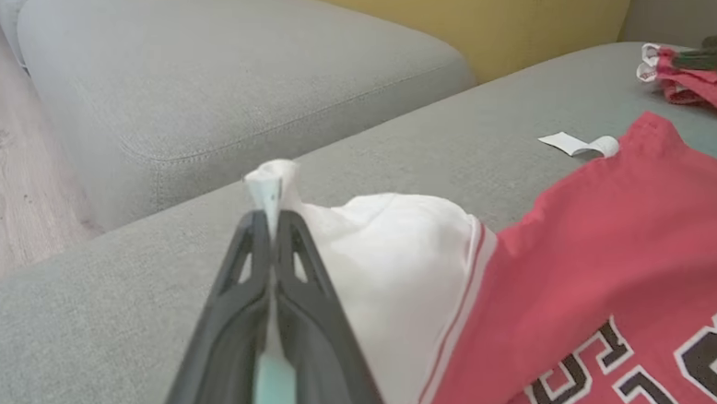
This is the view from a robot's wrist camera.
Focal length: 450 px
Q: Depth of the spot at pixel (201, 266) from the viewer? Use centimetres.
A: About 27.5 cm
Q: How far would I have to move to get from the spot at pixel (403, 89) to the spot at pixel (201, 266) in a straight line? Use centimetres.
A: About 43.7 cm
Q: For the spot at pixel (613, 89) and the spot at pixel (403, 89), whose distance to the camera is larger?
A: The spot at pixel (403, 89)
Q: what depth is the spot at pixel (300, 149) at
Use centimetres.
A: About 53.9 cm
